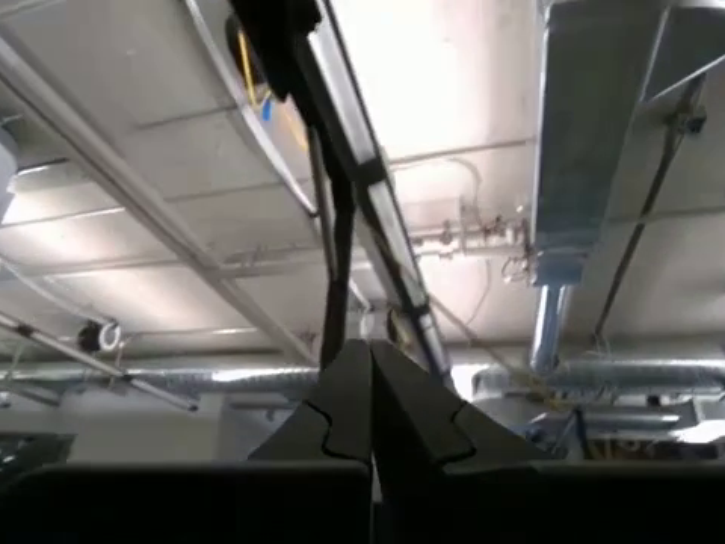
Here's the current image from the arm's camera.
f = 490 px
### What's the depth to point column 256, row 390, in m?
5.541 metres.

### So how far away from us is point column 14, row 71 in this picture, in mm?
2237 millimetres.

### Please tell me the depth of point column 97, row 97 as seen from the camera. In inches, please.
97.3 inches.

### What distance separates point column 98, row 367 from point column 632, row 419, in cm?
577.5 centimetres.

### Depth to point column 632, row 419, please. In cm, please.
540.8 centimetres.

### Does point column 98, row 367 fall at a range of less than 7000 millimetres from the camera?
Yes.

